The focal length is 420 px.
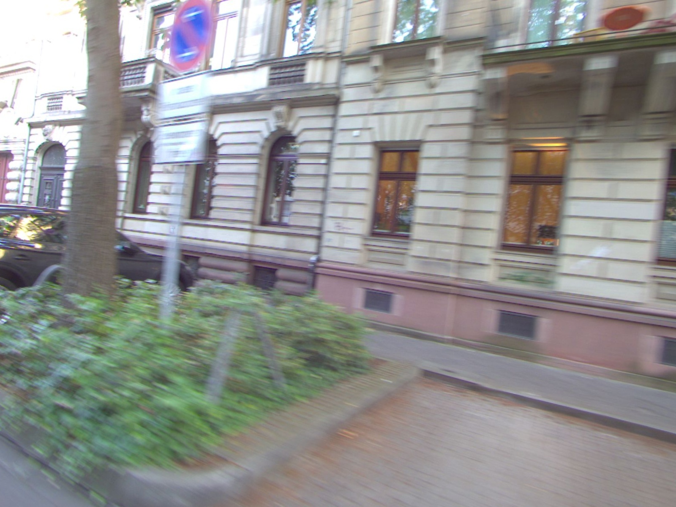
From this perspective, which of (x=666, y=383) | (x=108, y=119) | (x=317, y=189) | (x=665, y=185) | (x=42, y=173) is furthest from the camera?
(x=42, y=173)

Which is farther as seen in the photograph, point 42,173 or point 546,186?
point 42,173

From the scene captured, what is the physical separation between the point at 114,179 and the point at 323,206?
5651mm

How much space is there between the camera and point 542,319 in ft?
23.5

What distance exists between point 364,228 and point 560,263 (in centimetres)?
364

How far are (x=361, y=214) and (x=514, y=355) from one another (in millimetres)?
3858

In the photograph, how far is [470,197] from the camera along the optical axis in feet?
25.9

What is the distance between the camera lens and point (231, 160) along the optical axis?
35.1 ft

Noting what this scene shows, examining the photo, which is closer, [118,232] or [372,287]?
[118,232]

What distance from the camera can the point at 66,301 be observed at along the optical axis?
3.91 metres

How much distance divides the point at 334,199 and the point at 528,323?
4447 mm

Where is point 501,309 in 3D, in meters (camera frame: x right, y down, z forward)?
(2.87, 0.96, 7.44)

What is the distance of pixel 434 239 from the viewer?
26.4ft

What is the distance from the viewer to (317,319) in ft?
16.4

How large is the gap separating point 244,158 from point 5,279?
19.8 feet

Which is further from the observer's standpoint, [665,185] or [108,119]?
[665,185]

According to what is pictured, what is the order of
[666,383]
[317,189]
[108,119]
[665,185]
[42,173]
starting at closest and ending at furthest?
[108,119], [666,383], [665,185], [317,189], [42,173]

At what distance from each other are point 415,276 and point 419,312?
2.23ft

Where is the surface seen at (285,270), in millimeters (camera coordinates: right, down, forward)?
(-1227, 376, 9660)

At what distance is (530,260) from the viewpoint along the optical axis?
7.42 m

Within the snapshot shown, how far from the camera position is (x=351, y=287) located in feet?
28.5

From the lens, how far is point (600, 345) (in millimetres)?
6755

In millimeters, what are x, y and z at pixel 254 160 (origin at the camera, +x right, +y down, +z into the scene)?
(-2069, -2232, 10371)
